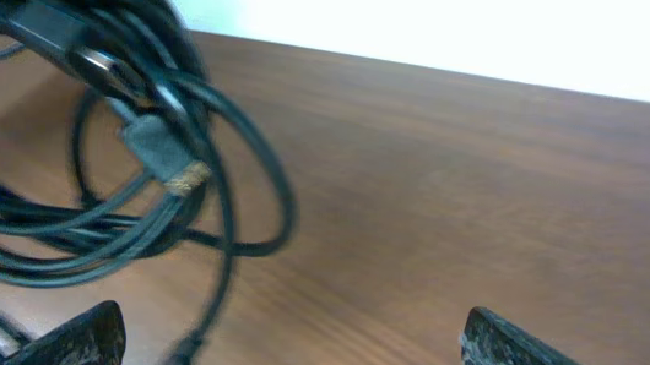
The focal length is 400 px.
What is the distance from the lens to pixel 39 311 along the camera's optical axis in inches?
18.55

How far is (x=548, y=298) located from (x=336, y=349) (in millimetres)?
198

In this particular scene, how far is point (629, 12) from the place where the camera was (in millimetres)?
437

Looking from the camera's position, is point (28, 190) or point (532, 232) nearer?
point (532, 232)

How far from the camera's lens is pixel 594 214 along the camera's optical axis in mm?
413

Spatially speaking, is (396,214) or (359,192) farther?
(359,192)

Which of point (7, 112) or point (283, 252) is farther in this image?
point (7, 112)

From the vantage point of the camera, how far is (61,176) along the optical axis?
2.094 feet

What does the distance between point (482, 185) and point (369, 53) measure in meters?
0.310

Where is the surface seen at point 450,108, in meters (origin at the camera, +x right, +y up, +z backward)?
(0.169, 0.100, -0.551)

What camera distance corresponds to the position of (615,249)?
38.7cm

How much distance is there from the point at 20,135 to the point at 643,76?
3.322ft

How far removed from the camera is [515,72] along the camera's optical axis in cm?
55.2

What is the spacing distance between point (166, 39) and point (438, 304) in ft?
1.134

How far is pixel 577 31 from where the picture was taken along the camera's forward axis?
1.557 ft

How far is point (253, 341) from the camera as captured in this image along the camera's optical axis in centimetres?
39.7

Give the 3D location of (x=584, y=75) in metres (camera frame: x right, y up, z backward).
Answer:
(0.316, 0.131, -0.507)
